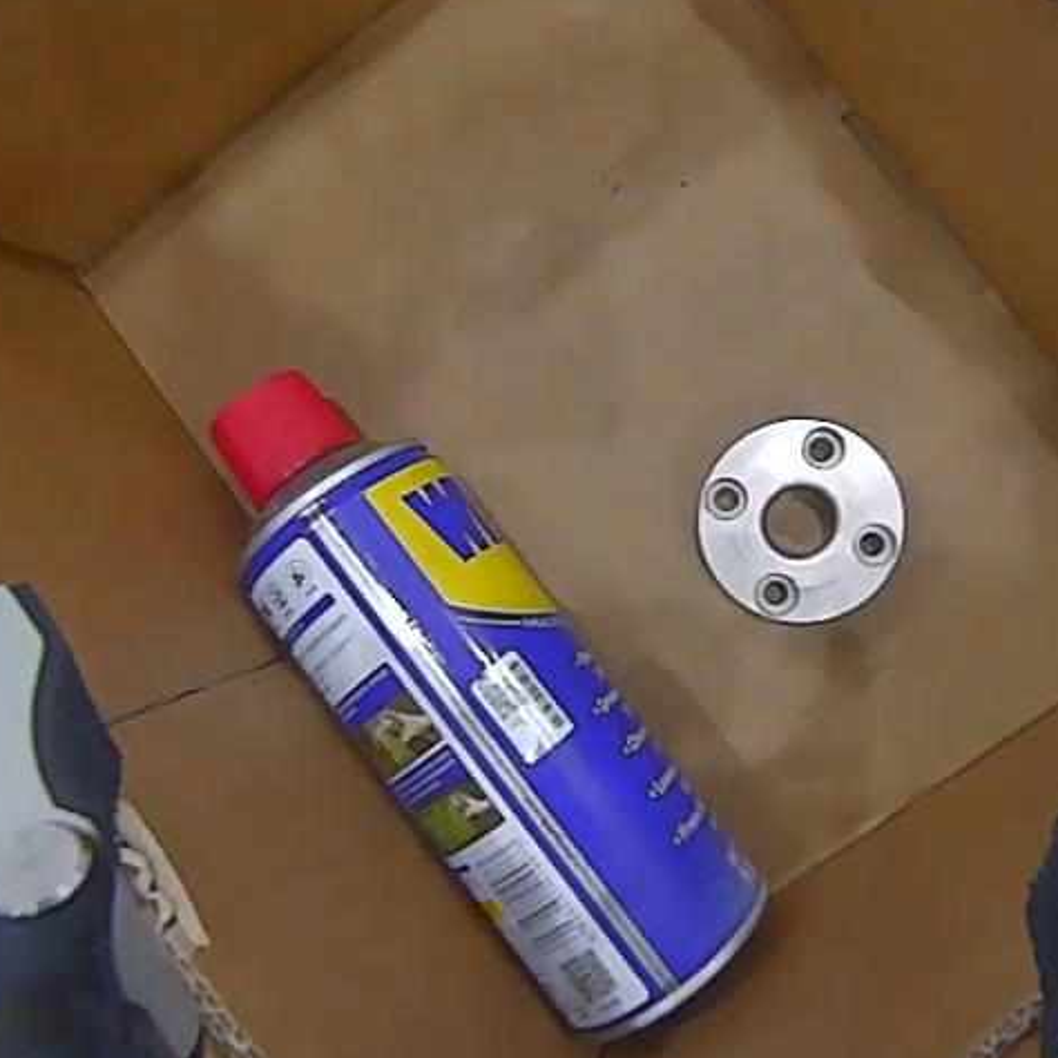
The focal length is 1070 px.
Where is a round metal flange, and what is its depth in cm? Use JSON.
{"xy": [797, 510], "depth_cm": 30.4}
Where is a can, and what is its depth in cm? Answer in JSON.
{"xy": [382, 576], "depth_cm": 26.7}
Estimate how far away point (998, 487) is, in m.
0.309
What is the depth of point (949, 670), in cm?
31.3
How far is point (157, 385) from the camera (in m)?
0.338
